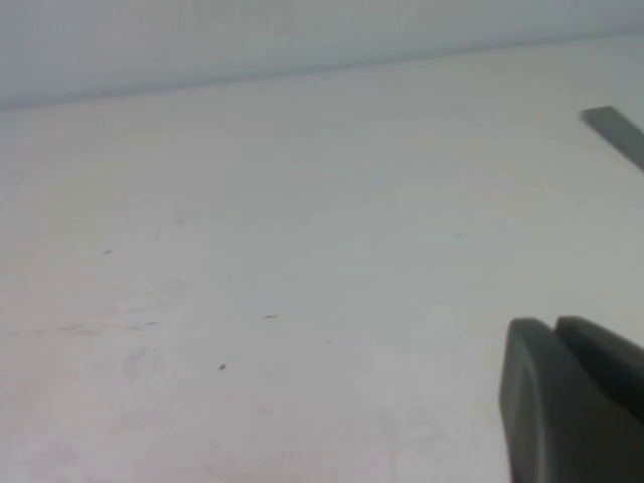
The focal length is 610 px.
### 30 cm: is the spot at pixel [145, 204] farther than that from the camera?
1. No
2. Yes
2

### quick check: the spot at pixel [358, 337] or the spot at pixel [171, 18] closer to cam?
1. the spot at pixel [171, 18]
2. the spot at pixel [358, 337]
2

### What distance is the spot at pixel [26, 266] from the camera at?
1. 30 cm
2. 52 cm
2

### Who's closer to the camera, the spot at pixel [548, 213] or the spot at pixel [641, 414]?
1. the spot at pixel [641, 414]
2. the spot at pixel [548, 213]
1

